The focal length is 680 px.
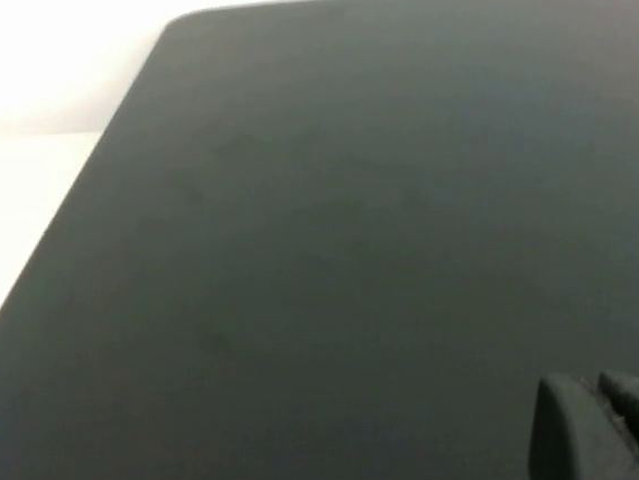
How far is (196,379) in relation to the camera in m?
0.249

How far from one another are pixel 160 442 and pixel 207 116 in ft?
0.771

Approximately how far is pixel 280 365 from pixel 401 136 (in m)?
0.163

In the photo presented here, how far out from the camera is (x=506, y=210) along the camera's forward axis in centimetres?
31.1

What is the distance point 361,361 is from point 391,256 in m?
0.066

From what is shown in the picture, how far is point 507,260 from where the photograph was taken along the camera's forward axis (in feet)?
0.933

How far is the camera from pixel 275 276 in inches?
11.64

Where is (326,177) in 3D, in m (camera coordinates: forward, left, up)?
(0.350, -0.004, 0.032)

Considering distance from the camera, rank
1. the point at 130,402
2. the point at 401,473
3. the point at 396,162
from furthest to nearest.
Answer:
the point at 396,162 → the point at 130,402 → the point at 401,473

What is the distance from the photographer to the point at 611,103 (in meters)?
0.353

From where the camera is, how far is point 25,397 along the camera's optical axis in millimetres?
254

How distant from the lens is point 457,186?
0.328 m

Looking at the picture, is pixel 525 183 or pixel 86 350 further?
pixel 525 183

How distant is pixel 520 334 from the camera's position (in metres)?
0.247

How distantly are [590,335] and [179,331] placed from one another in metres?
0.155

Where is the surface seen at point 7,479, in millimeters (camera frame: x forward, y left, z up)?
(223, 101, -78)

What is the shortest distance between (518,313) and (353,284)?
67 mm

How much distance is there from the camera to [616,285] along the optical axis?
0.263 meters

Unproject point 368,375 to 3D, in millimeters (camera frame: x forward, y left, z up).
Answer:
(240, -17, -48)

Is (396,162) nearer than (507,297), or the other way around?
(507,297)

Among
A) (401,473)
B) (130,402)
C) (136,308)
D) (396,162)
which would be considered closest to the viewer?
(401,473)

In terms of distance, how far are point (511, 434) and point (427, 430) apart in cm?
2.6

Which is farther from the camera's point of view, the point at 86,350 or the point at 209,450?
the point at 86,350
